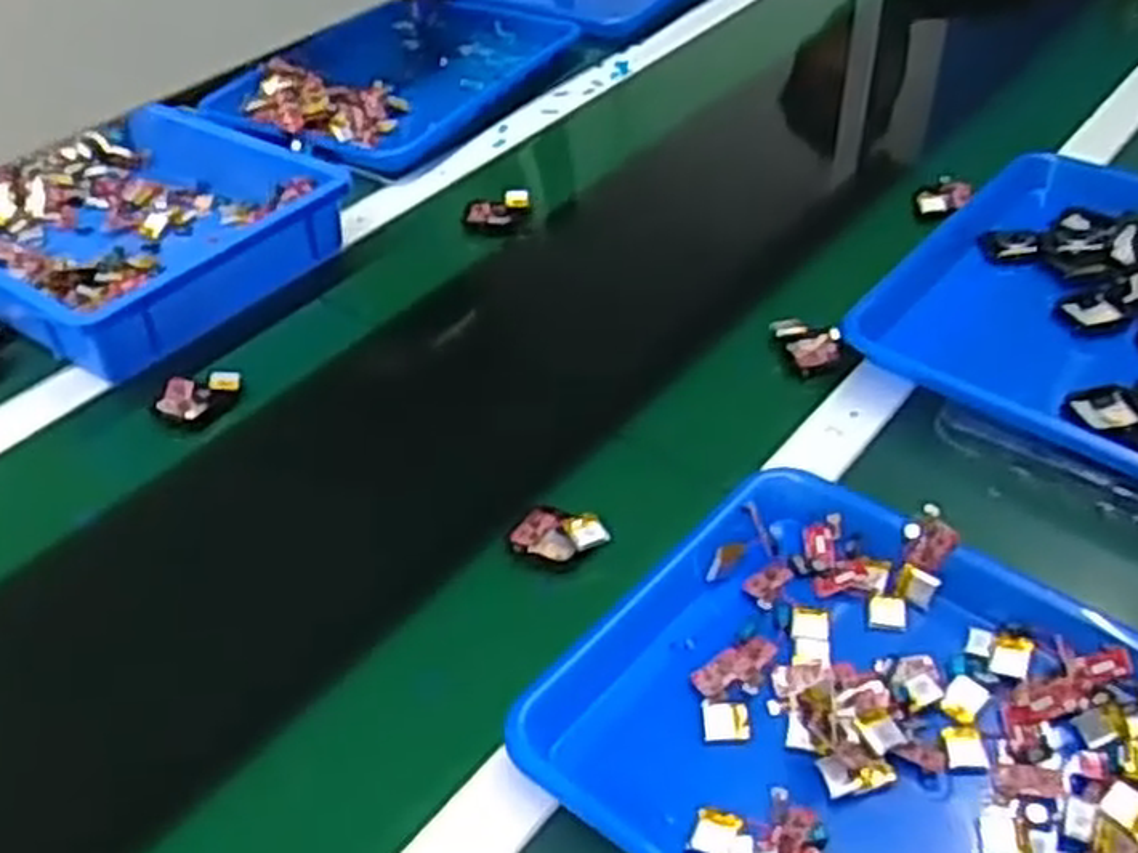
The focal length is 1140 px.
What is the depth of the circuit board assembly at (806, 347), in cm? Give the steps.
Edges: (771, 339), (841, 339)
Physical size ≈ 4.8 cm
Size in the image = 841 - 771 = 70 px
Depth = focal length · physical size / size in the image = 1140 · 4.8 / 70 = 78.2 cm
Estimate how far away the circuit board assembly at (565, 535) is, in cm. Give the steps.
Edges: (513, 527), (607, 543)
Physical size ≈ 5.5 cm
Size in the image = √((607 - 513)² + (543 - 527)²) = 95 px
Depth = focal length · physical size / size in the image = 1140 · 5.5 / 95 = 66.0 cm
